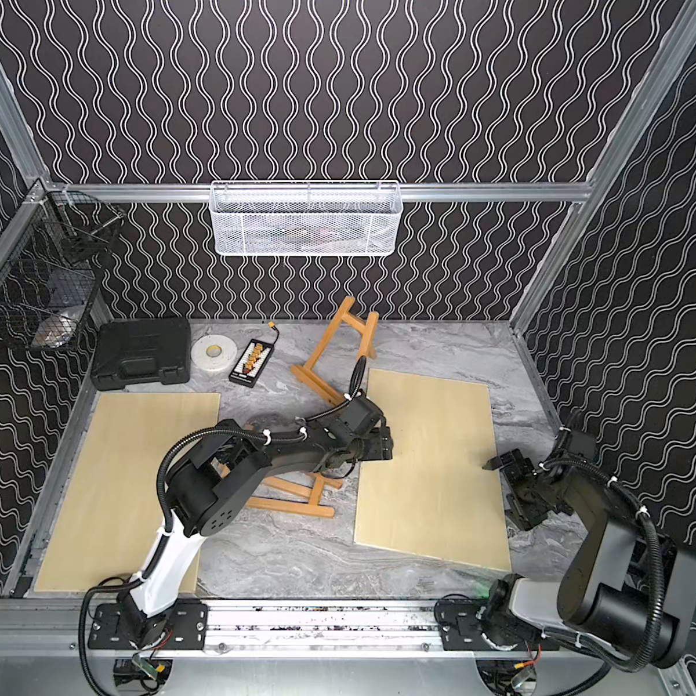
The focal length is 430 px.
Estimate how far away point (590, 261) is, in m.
0.975
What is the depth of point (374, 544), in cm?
85.9
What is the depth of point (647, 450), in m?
0.804
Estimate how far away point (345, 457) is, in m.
0.756
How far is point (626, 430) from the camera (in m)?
0.855
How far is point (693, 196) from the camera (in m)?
0.715
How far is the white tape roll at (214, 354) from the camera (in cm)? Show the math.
Opposite edges: (191, 354), (238, 354)
True size ≈ 12.5 cm
Size in the image = 238 - 191 = 47 px
Depth = focal length × true size / size in the image = 430 × 12.5 / 47 = 114.4 cm
